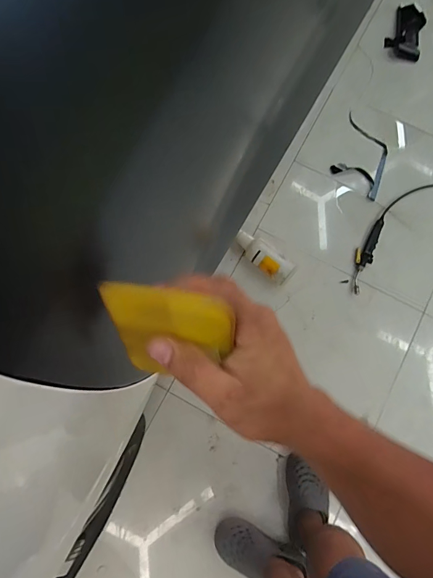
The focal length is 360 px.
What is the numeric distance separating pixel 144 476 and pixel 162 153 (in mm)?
905

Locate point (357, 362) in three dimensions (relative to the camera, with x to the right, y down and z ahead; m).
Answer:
(0.436, 0.228, 1.129)

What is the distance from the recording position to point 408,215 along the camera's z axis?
47.58 inches

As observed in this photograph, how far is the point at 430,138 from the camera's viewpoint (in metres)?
1.316

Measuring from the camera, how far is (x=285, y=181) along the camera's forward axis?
4.121 ft

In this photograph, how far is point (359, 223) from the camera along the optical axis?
1.209 meters

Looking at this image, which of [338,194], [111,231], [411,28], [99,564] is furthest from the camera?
[411,28]

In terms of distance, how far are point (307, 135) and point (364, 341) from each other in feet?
2.405

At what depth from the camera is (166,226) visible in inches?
23.43

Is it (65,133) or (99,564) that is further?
(99,564)

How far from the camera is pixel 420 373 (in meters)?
1.127

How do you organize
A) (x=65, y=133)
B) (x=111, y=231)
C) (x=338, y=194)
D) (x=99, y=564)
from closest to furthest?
(x=65, y=133) < (x=111, y=231) < (x=99, y=564) < (x=338, y=194)

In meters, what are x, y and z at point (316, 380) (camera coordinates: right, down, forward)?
(0.317, 0.289, 1.162)

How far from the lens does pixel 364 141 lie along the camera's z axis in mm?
1261

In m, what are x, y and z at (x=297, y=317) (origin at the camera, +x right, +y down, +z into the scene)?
(0.261, 0.090, 1.176)

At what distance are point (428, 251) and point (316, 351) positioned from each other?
0.517m

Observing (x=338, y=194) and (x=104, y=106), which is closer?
(x=104, y=106)

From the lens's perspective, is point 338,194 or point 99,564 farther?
point 338,194

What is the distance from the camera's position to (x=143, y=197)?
0.585 m

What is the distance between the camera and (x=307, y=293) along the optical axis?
1160 mm

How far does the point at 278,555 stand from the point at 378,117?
1.386 metres

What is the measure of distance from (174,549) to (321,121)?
1.424 meters

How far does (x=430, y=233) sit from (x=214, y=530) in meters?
1.132
